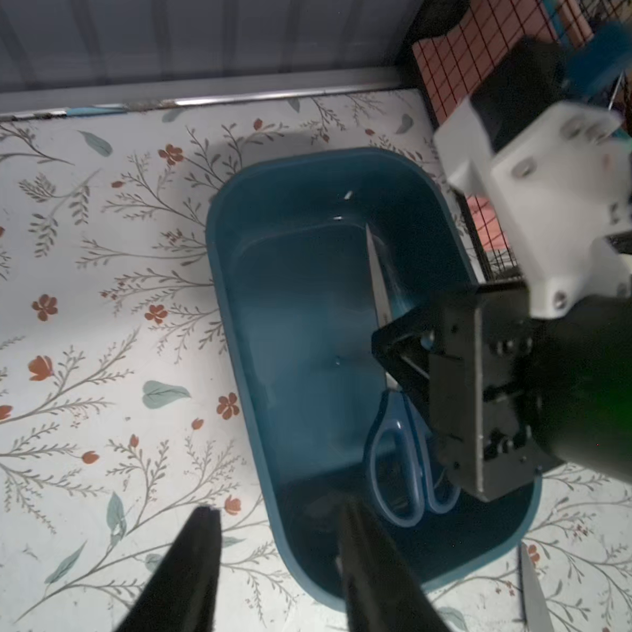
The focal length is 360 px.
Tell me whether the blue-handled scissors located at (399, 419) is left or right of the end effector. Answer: right
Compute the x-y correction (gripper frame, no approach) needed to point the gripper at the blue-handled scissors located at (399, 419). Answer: right 7.3 centimetres, down 5.6 centimetres
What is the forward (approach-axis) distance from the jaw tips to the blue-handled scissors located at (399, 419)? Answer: 10.2 centimetres
